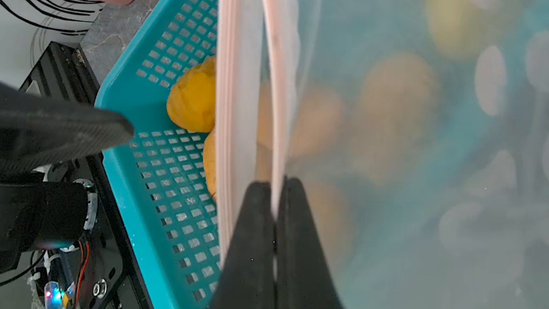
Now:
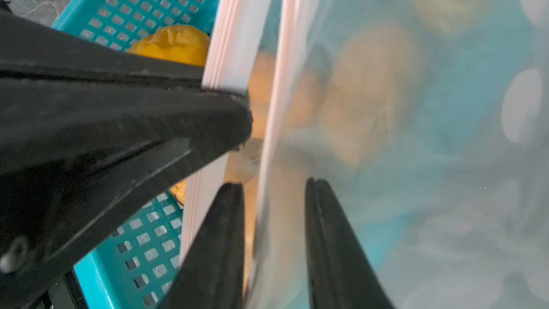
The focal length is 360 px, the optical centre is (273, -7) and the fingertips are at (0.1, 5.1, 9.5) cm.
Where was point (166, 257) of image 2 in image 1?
[206, 246]
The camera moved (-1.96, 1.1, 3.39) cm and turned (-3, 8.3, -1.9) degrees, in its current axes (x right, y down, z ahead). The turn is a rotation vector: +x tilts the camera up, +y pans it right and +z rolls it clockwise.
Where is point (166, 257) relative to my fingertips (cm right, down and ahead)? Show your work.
Same point in image 1: (206, 246)
Lens distortion: small, but non-square pixels can throw off triangulation
Depth by eye ≈ 22.2 cm
Right of the camera ≈ -6.6 cm
Down from the camera ≈ 15.2 cm
From the fingertips = (right, down, depth) − fingertips = (-6.6, 15.2, 22.2) − (0.1, 5.1, 9.5) = (-6.7, 10.1, 12.7) cm
Between the fingers? no
